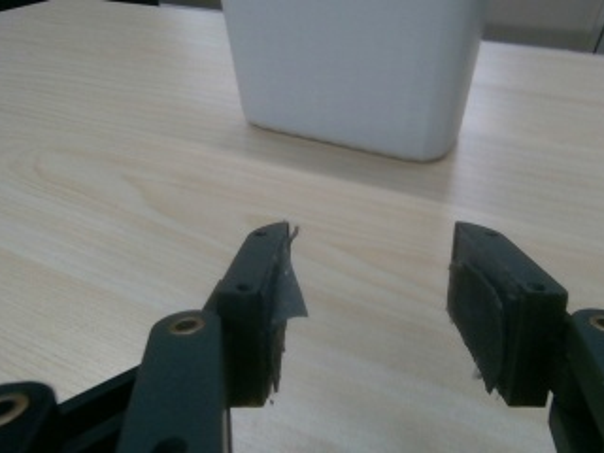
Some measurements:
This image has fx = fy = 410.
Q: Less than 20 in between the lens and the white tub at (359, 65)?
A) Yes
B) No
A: A
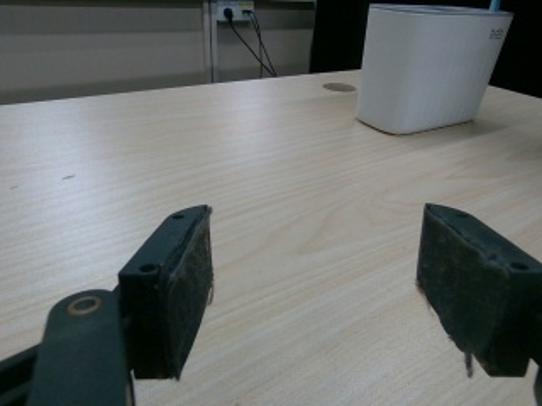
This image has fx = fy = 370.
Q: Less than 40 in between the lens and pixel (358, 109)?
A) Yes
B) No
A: A
